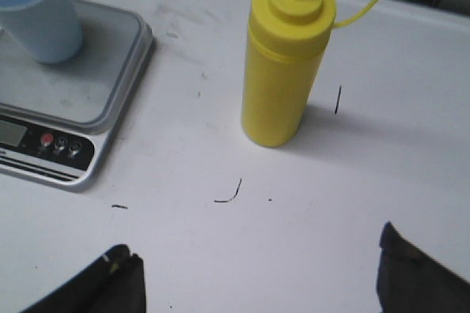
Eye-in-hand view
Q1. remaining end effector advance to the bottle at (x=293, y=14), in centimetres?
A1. 18.0 centimetres

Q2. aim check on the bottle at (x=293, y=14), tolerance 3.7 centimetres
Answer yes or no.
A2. no

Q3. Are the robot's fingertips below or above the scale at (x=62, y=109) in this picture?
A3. below

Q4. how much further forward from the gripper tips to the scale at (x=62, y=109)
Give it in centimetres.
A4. 27.0 centimetres

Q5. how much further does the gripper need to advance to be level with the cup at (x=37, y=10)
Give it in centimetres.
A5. 24.5 centimetres

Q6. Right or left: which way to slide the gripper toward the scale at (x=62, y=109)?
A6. left

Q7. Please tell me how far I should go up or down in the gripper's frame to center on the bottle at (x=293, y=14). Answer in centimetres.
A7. 7.2 centimetres up

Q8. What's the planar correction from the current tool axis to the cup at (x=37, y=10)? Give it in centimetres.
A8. 17.9 centimetres to the left, 7.5 centimetres up

